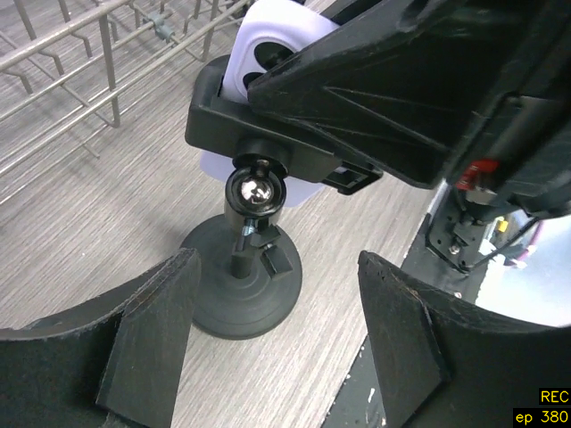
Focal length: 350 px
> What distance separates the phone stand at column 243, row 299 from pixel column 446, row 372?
239mm
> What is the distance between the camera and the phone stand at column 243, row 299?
298mm
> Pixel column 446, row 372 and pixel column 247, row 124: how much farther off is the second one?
73mm
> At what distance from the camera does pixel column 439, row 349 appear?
76mm
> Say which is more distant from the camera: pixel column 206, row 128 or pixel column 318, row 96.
Pixel column 206, row 128
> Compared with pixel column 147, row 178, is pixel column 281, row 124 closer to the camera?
Yep
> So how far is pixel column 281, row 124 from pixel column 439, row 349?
106mm
